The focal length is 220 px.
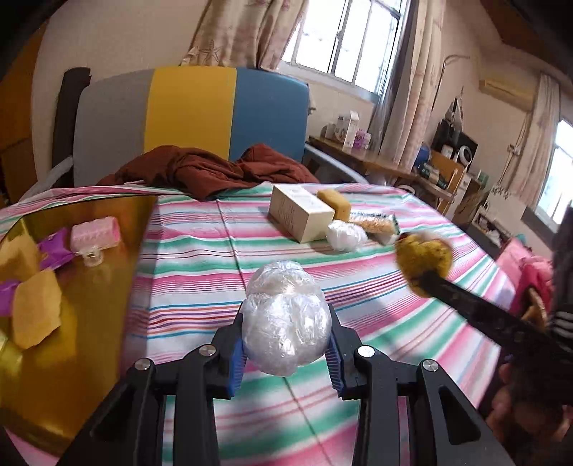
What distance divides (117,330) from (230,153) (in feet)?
2.911

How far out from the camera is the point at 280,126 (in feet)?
2.973

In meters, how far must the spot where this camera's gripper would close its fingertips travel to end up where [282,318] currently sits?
0.040

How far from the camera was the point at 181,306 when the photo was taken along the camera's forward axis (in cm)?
17.9

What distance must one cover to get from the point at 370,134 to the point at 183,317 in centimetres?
165.6

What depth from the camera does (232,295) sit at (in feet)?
0.676

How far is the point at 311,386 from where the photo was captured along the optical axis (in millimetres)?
145

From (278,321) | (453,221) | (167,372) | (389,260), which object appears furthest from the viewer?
(453,221)

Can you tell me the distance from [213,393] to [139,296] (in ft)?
0.366

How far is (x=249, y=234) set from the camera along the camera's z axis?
0.301m

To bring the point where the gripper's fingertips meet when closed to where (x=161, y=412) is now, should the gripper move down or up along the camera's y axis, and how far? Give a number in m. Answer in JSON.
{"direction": "down", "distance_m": 0.026}

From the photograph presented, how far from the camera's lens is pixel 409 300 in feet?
0.837

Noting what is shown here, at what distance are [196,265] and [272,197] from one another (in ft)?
0.581

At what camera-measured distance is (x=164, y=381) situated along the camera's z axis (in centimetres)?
6.2

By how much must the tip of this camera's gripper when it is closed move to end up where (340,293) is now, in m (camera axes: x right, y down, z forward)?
(0.063, 0.014, 0.112)

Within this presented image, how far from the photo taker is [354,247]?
315mm

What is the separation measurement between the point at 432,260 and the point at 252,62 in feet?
3.860

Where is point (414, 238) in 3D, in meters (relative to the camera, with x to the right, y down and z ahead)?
(0.114, -0.011, 0.169)

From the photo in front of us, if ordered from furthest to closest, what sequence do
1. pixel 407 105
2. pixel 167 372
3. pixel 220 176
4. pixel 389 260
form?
pixel 407 105 → pixel 220 176 → pixel 389 260 → pixel 167 372

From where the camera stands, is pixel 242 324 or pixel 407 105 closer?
pixel 242 324

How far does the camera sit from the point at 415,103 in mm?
1127

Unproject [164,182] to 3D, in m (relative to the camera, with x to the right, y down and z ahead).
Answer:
(-0.228, -0.130, 0.358)

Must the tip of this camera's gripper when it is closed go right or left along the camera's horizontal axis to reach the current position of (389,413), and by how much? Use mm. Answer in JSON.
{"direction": "right", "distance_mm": 31}

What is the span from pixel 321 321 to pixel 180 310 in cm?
13.9

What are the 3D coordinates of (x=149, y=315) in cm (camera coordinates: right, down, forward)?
(-12.1, 5.8, 16.3)

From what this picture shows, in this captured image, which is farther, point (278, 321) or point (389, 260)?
point (389, 260)

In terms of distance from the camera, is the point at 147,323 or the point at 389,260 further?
the point at 389,260
